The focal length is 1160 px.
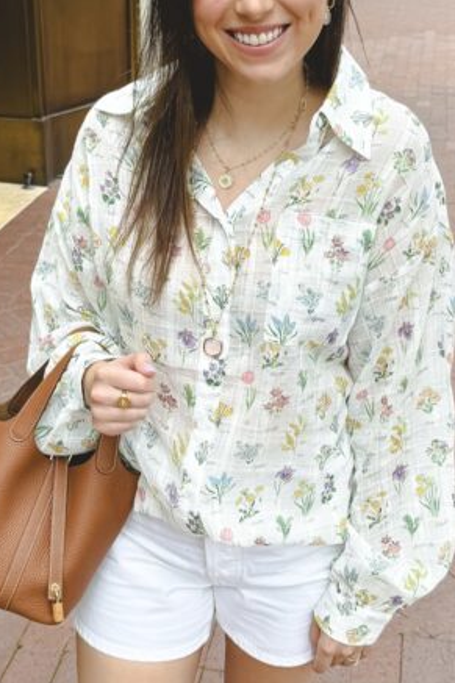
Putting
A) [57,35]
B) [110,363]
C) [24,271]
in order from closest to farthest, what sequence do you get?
[110,363]
[24,271]
[57,35]

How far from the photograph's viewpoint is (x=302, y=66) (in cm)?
173

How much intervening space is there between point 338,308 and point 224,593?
0.51 metres

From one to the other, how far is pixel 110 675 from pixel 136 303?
581mm

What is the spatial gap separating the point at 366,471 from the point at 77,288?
0.54 m

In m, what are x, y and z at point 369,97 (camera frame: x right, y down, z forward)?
(0.21, -0.36, 1.70)

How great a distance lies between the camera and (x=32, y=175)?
23.8 feet

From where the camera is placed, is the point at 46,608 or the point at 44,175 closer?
the point at 46,608

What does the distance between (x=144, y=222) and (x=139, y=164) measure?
91 millimetres

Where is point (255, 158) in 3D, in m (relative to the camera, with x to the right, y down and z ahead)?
(0.04, -0.27, 1.72)

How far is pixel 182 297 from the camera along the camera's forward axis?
1676mm

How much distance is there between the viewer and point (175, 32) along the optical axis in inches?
67.4

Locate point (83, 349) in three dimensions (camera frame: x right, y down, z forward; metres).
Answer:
(-0.21, 0.01, 1.71)

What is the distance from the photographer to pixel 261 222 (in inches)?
65.0

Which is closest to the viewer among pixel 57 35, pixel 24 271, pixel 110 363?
pixel 110 363

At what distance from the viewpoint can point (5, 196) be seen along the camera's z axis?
7.11 metres

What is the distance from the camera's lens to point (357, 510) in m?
1.81

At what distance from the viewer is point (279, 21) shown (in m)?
1.58

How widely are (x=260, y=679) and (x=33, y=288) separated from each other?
2.39 feet

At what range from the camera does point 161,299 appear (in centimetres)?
169

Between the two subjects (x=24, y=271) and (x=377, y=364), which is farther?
(x=24, y=271)

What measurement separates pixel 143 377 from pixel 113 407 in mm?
58

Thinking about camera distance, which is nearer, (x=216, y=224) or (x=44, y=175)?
(x=216, y=224)
